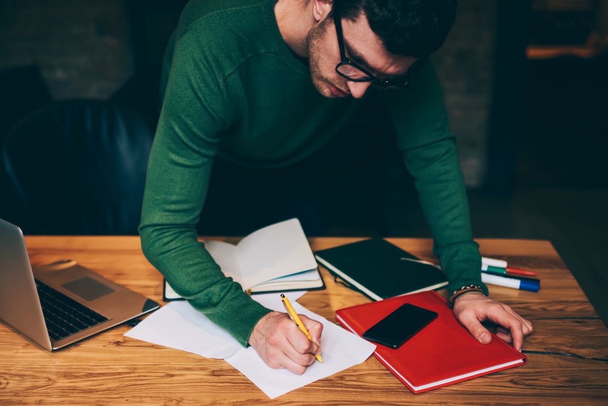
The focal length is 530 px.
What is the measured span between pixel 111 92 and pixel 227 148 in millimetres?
2503

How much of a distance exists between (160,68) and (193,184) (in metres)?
2.70

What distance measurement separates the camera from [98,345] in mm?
949

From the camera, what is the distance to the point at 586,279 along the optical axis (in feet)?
8.59

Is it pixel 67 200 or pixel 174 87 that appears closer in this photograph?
pixel 174 87

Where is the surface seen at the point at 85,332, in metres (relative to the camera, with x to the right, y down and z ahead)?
(-0.40, 0.24, 0.97)

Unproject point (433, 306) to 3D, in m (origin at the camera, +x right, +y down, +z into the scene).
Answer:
(0.26, 0.21, 1.05)

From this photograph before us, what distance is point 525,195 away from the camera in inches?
142

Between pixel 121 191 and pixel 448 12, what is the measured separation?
3.72ft

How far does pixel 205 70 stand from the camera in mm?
1012

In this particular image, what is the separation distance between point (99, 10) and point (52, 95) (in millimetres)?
667

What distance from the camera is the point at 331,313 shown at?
1049mm

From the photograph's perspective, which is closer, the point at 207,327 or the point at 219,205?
the point at 207,327

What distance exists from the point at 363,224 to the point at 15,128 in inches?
81.2

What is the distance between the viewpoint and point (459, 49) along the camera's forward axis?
3.41 metres

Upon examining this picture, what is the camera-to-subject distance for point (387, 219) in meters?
3.30

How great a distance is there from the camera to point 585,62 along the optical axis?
14.5 ft

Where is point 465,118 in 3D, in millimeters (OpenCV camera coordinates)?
(1081, -570, 3541)

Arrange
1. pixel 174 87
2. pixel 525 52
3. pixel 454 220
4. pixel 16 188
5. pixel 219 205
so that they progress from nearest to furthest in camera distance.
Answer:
1. pixel 174 87
2. pixel 454 220
3. pixel 16 188
4. pixel 219 205
5. pixel 525 52

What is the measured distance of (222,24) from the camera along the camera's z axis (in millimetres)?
1045

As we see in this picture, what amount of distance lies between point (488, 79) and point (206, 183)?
289cm

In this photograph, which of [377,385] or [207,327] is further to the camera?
[207,327]

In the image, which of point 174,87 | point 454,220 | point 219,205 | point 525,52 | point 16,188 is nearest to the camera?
point 174,87
